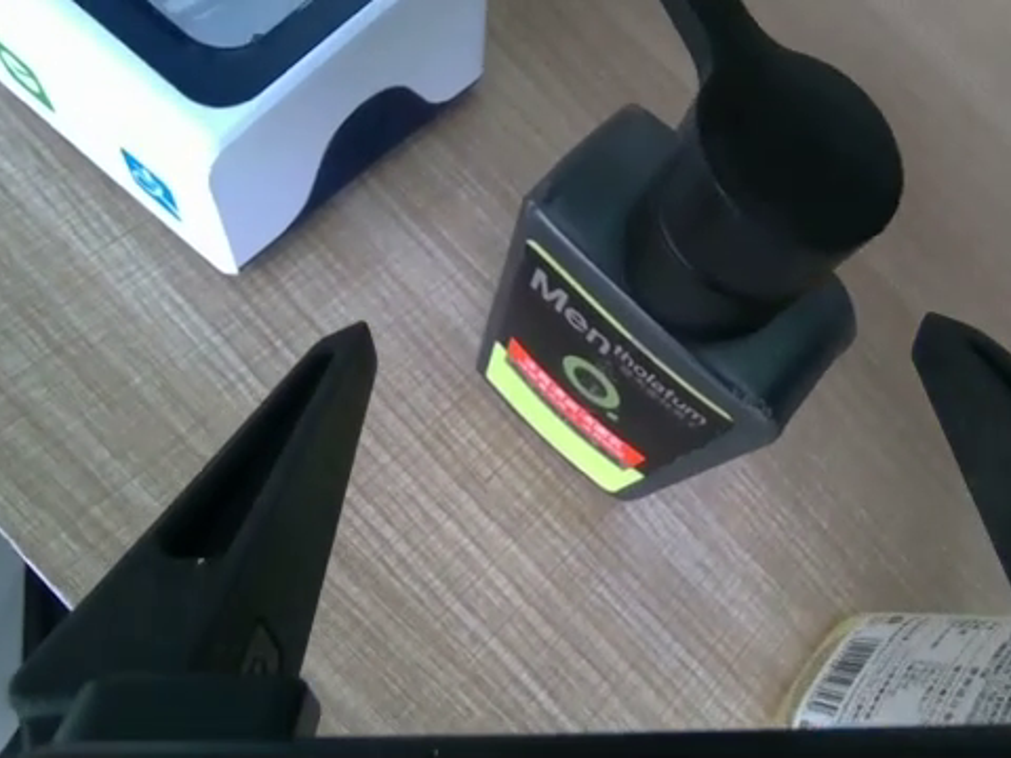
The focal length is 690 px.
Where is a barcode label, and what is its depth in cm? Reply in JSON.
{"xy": [830, 691], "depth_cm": 18.7}
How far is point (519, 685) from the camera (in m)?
0.190
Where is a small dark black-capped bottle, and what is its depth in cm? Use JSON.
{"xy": [670, 325], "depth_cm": 11.7}
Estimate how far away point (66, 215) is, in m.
0.193
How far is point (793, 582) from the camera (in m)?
0.219
